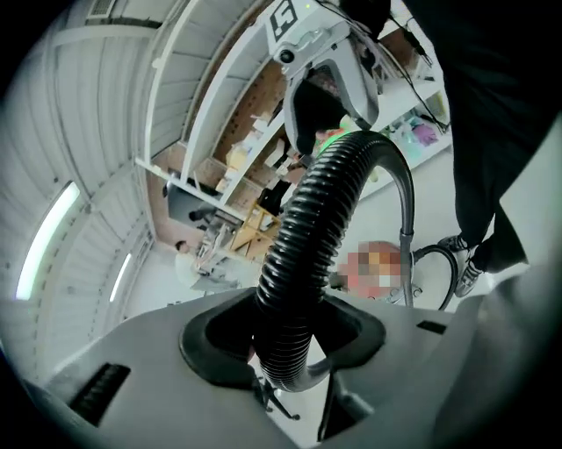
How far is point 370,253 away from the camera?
0.541m

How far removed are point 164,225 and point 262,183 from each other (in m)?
3.455

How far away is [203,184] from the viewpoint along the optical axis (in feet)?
4.373

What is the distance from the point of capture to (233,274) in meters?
3.032

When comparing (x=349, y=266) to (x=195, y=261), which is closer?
(x=349, y=266)

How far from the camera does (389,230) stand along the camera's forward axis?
88.1 centimetres

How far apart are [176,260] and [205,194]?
155.4 cm

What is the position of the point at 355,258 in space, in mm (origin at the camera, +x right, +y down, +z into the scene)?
(345, 164, 575)

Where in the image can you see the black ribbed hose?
(312,228)

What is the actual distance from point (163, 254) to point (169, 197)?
4077 mm

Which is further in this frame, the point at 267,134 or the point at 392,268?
the point at 267,134

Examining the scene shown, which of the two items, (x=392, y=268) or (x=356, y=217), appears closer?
(x=392, y=268)

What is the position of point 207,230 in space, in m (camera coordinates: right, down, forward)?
(-1.458, 0.127, 2.420)

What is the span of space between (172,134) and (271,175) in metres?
1.296

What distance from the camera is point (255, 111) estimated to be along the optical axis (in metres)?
1.118

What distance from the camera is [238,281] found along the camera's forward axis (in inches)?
102.48

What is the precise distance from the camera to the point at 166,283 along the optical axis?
366.7 cm

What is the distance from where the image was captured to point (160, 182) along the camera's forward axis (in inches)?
75.76
